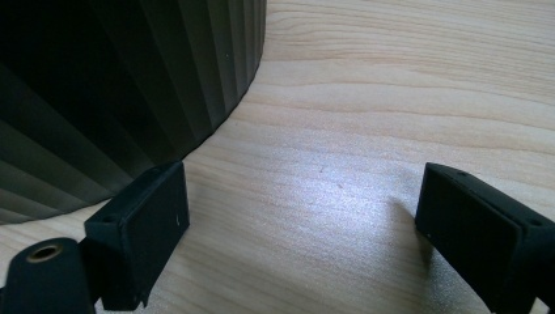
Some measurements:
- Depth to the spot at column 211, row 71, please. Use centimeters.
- It's about 9.0 cm away.
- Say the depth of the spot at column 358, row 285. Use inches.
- It's about 3.6 in away.
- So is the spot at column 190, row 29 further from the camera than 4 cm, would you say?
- yes
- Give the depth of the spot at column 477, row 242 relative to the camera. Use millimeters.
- It's 67 mm away.
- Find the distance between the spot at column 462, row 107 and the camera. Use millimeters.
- About 125 mm from the camera.
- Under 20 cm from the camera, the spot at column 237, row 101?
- yes
